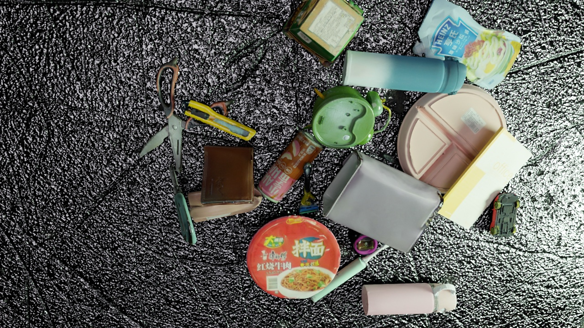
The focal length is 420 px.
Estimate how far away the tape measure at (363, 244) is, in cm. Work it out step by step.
Edges: (348, 234), (378, 246)
Physical size across the view ≈ 6.8 cm
Size in the image = √((378 - 348)² + (246 - 234)²) = 32 px
Depth = focal length × physical size / size in the image = 420 × 6.8 / 32 = 89.2 cm
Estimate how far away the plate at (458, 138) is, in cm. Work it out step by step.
Edges: (483, 89), (405, 172)
Physical size across the view ≈ 22.8 cm
Size in the image = √((483 - 405)² + (172 - 89)²) = 114 px
Depth = focal length × physical size / size in the image = 420 × 22.8 / 114 = 84.0 cm
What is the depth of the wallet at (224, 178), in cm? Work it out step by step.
Edges: (227, 146), (227, 203)
Physical size across the view ≈ 11.2 cm
Size in the image = 203 - 146 = 57 px
Depth = focal length × physical size / size in the image = 420 × 11.2 / 57 = 82.5 cm
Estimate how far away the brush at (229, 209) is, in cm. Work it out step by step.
Edges: (189, 207), (261, 198)
Physical size across the view ≈ 14.5 cm
Size in the image = √((261 - 189)² + (207 - 198)²) = 73 px
Depth = focal length × physical size / size in the image = 420 × 14.5 / 73 = 83.4 cm
